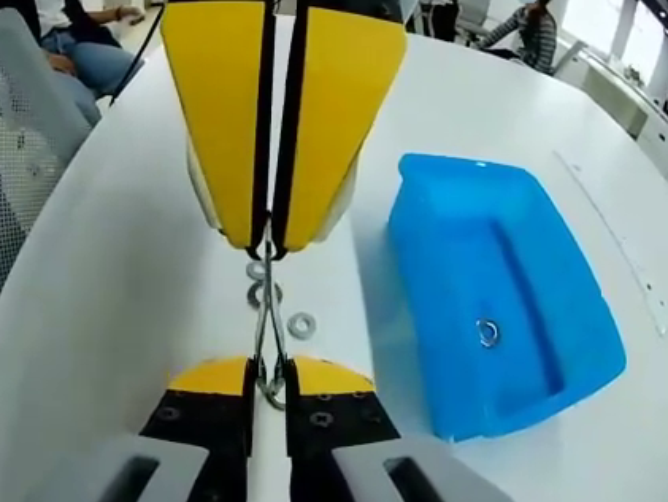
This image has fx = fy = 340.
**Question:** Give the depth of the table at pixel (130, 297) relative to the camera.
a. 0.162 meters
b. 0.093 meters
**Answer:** a

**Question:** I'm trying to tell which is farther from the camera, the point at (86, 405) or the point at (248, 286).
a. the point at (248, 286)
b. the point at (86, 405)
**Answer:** a

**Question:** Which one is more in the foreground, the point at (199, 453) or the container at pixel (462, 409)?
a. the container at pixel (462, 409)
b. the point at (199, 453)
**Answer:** b

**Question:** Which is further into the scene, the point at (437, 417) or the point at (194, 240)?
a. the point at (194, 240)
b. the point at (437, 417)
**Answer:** a

